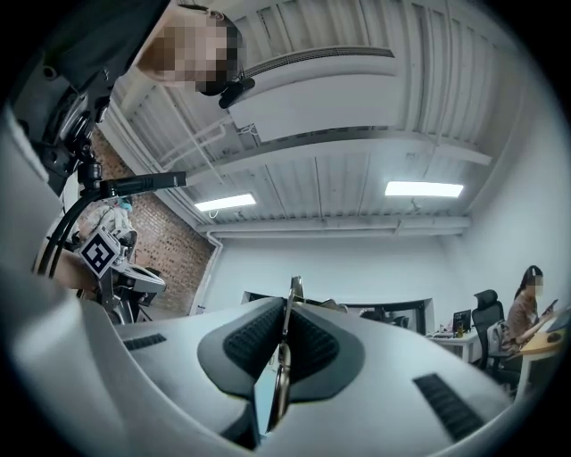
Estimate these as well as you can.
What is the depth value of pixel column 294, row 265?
approximately 7.7 feet
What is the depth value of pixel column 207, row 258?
approximately 9.0 feet
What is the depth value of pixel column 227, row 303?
approximately 7.1 feet
